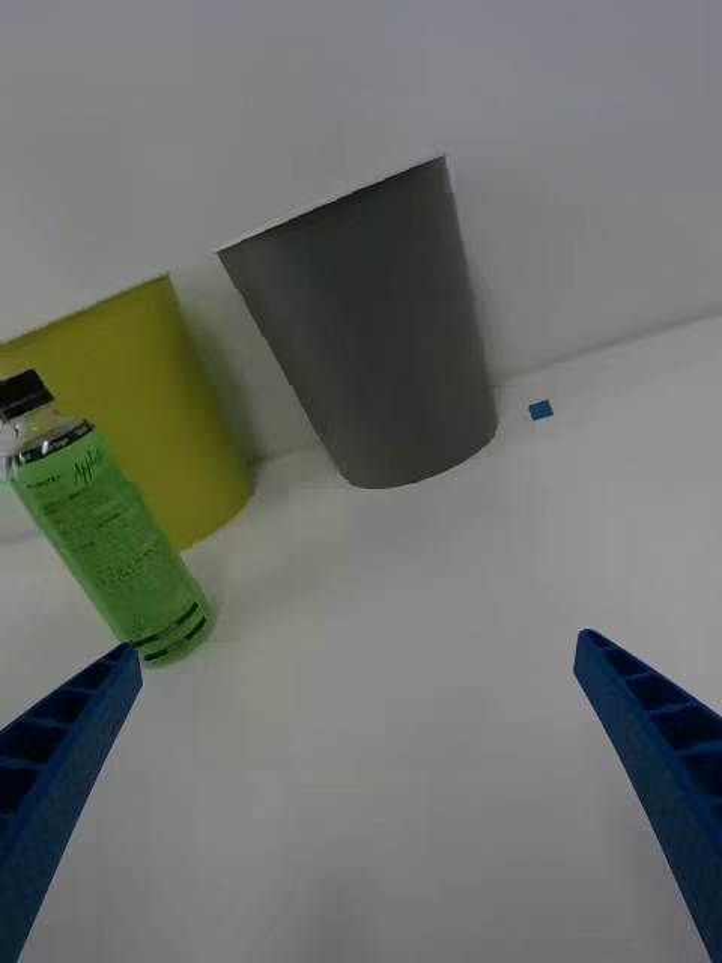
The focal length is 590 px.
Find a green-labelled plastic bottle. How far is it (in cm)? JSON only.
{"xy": [74, 486], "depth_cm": 34.7}
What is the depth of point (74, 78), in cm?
53.6
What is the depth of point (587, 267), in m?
0.589
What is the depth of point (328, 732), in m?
0.299
